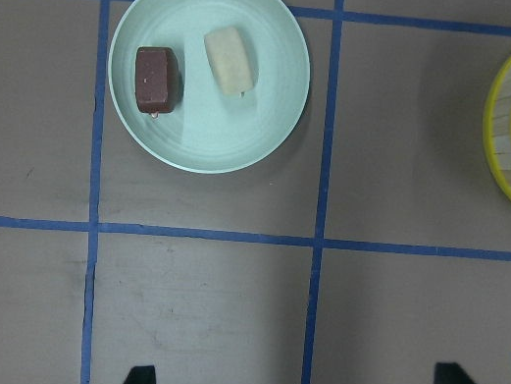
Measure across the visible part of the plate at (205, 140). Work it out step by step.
Physical size ~ 19.9 cm
Edges: (108, 74), (309, 74)
Apparent size = 309 - 108 = 201 px
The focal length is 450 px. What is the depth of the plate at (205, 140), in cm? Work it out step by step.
Depth = focal length * physical size / apparent size = 450 * 19.9 / 201 = 44.6 cm
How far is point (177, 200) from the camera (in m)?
0.485
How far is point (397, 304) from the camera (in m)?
0.499
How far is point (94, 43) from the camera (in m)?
0.470
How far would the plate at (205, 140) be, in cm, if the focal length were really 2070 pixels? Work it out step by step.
Depth = focal length * physical size / apparent size = 2070 * 19.9 / 201 = 204.9 cm
